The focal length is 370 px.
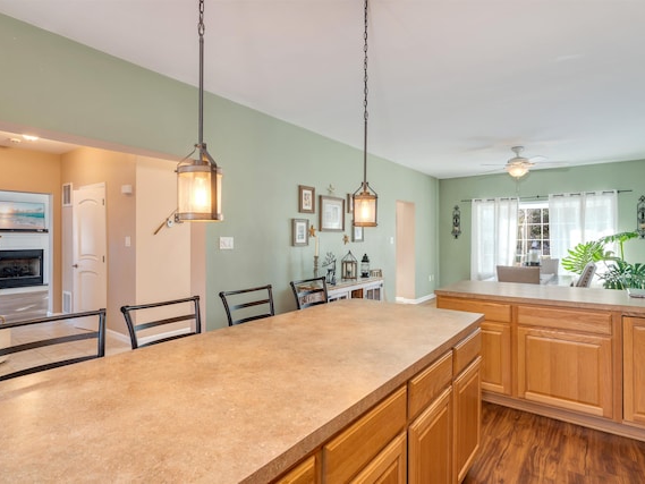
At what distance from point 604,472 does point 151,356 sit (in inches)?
98.5

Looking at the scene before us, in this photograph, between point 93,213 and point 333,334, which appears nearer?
point 333,334

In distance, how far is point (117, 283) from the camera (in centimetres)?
444

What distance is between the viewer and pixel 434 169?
262 inches

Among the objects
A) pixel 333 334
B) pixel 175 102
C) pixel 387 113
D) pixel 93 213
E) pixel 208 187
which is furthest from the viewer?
pixel 93 213

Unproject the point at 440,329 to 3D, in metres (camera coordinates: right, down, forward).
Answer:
(0.54, 0.40, 1.72)

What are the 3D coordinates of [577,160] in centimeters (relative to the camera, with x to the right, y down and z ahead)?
(397, -127, 579)

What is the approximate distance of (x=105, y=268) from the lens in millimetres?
4609

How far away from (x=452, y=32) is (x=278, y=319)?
196 cm

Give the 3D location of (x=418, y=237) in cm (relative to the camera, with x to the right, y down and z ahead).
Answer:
(181, -8, 698)

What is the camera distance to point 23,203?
800cm

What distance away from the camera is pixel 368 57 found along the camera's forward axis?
2536 mm

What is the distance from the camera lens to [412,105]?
11.4 feet

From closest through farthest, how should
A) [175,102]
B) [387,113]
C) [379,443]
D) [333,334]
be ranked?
[379,443], [333,334], [175,102], [387,113]

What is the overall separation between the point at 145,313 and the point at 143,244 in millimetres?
821

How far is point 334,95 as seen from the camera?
3233mm

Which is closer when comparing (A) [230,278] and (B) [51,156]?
(A) [230,278]

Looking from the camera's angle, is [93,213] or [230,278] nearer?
[230,278]

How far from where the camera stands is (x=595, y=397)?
2.48 m

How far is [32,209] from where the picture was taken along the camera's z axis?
817 cm

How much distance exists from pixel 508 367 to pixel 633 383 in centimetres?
71

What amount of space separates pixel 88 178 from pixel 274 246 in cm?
299

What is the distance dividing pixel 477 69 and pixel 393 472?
2.68 meters
